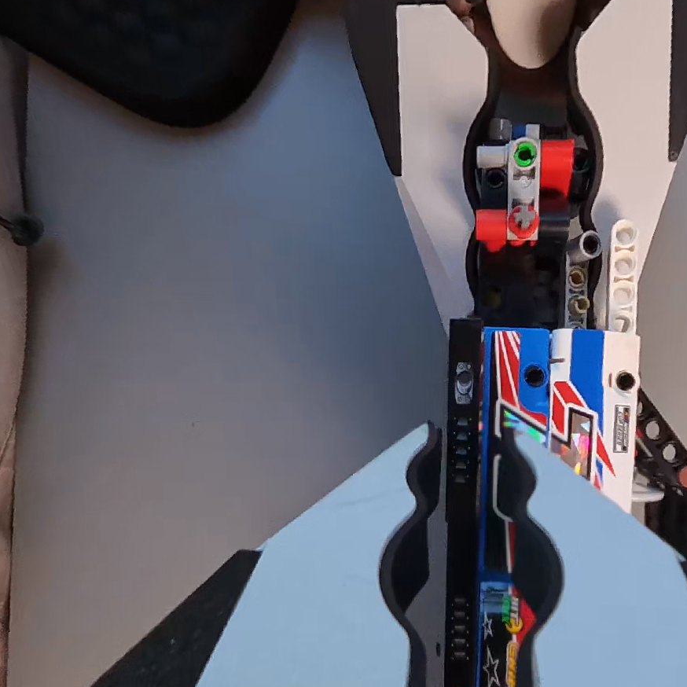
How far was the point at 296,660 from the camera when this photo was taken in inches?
2.89

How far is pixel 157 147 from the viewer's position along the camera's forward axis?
1.169 ft

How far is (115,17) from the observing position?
0.348 meters

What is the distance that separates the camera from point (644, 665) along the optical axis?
0.210 ft

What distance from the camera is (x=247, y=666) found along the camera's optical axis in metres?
0.074

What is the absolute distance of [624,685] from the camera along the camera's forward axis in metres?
0.062

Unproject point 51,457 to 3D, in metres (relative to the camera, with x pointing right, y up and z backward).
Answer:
(-0.147, -0.066, -0.365)

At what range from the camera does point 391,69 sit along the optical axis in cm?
19.4

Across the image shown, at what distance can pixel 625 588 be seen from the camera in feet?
0.253

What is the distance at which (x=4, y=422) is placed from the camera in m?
0.365

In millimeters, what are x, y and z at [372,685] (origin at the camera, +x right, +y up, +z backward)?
(3, -40, -68)

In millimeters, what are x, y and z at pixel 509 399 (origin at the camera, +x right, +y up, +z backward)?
(42, -15, -154)
